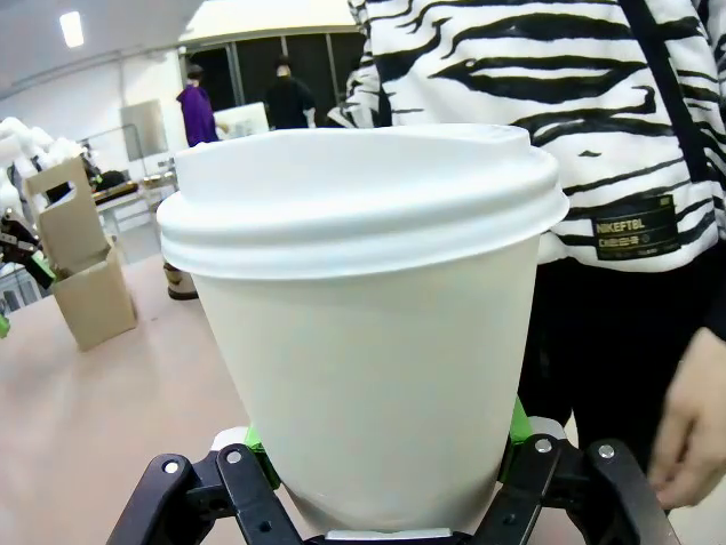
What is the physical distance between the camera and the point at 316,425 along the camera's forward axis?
75mm

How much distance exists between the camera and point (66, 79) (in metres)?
4.318

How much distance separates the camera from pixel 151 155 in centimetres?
531.8

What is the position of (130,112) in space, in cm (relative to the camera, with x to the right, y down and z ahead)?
(-330.9, -230.1, 500.5)

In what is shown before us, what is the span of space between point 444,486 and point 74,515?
0.910 feet

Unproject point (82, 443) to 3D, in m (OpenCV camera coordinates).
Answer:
(-0.238, 0.144, 0.275)

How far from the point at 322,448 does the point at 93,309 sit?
1.534 feet

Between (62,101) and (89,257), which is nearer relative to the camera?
(89,257)

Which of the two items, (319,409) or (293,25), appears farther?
(293,25)

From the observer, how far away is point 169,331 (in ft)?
1.456

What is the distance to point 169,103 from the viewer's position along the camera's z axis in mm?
5283

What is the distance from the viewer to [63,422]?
0.989ft

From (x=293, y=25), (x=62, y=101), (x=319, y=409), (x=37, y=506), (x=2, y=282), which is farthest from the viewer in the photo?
(x=293, y=25)

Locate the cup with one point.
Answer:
(364,319)

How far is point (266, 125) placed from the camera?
475.4cm

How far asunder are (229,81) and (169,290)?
19.216 ft

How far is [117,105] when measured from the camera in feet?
16.037

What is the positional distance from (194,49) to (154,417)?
6.202 meters
